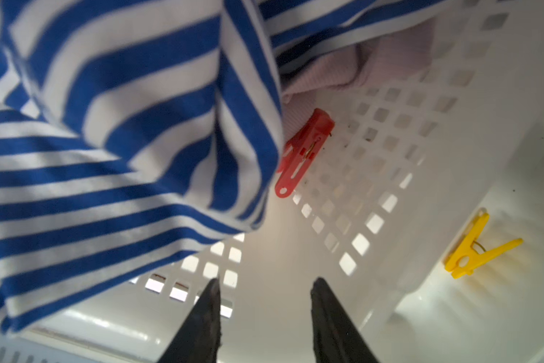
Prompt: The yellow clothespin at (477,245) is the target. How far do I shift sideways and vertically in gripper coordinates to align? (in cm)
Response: right 17.9 cm, down 7.1 cm

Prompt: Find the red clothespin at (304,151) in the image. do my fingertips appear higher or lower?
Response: lower

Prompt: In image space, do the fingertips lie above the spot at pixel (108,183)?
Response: no

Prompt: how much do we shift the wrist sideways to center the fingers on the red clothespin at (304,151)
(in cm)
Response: right 2.4 cm

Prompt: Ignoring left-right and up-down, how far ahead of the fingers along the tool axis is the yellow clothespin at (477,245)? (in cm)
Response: 9.1 cm

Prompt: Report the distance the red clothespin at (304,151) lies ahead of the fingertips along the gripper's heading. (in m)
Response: 0.077 m

